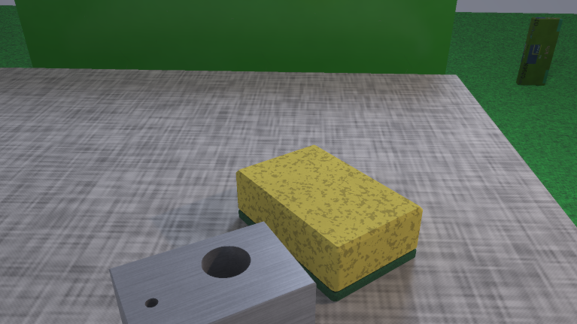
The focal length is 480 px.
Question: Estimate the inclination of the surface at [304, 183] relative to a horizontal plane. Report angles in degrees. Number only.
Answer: 0

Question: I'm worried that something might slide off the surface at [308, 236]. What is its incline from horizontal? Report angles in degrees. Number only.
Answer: 89

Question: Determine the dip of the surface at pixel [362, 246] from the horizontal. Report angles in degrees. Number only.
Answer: 90

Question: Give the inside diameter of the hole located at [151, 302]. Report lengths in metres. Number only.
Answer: 0.004

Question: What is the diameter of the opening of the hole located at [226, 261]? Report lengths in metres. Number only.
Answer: 0.019

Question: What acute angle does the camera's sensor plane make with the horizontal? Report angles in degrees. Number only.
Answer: 61

